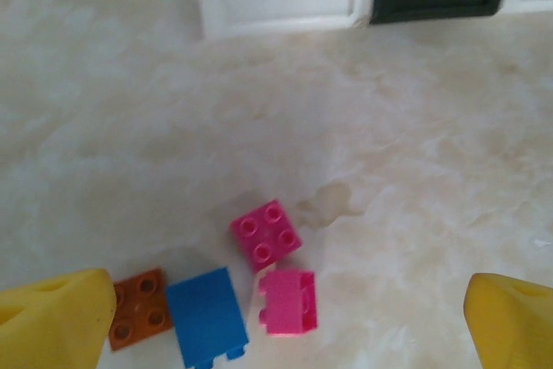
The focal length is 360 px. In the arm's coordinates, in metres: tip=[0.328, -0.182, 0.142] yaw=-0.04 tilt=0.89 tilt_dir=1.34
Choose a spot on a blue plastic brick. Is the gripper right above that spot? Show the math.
Blue plastic brick: at (208, 317)
Where the gripper would land: (245, 302)
Error right in the image ≈ -0.018 m
Error up in the image ≈ -0.007 m
Image right, in the arm's axes = (cos(yaw), sin(yaw)) = (cos(-0.04), sin(-0.04)) = (0.999, -0.040)
Image up, in the arm's axes = (-sin(yaw), cos(yaw)) = (0.040, 0.999)
Move = error right × image right + error up × image up = -0.018 × (0.999, -0.040) + (-0.007) × (0.040, 0.999) = (-0.018, -0.006) m
Goal = tip + move = (0.328, -0.182) + (-0.018, -0.006) = (0.310, -0.188) m
Length of the move = √((-0.018)² + (-0.006)²) = 0.019 m
Lined up (within 0.02 m)? 0.019 < 0.02, so yes
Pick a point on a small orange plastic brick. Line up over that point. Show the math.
Small orange plastic brick: at (140, 307)
Where the gripper would land: (245, 302)
Error right in the image ≈ -0.051 m
Error up in the image ≈ -0.003 m
Image right, in the arm's axes = (cos(yaw), sin(yaw)) = (cos(-0.04), sin(-0.04)) = (0.999, -0.040)
Image up, in the arm's axes = (-sin(yaw), cos(yaw)) = (0.040, 0.999)
Move = error right × image right + error up × image up = -0.051 × (0.999, -0.040) + (-0.003) × (0.040, 0.999) = (-0.051, -0.001) m
Goal = tip + move = (0.328, -0.182) + (-0.051, -0.001) = (0.277, -0.183) m
Length of the move = √((-0.051)² + (-0.001)²) = 0.051 m
Lined up before the move (within 0.02 m)? 0.051 ≥ 0.02, so no
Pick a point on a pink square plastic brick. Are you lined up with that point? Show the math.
Pink square plastic brick: at (267, 233)
Where the gripper would land: (245, 302)
Error right in the image ≈ 0.012 m
Error up in the image ≈ 0.036 m
Image right, in the arm's axes = (cos(yaw), sin(yaw)) = (cos(-0.04), sin(-0.04)) = (0.999, -0.040)
Image up, in the arm's axes = (-sin(yaw), cos(yaw)) = (0.040, 0.999)
Move = error right × image right + error up × image up = 0.012 × (0.999, -0.040) + 0.036 × (0.040, 0.999) = (0.013, 0.035) m
Goal = tip + move = (0.328, -0.182) + (0.013, 0.035) = (0.341, -0.147) m
Length of the move = √(0.013² + 0.035²) = 0.037 m
Lined up (within 0.02 m)? 0.037 ≥ 0.02, so no
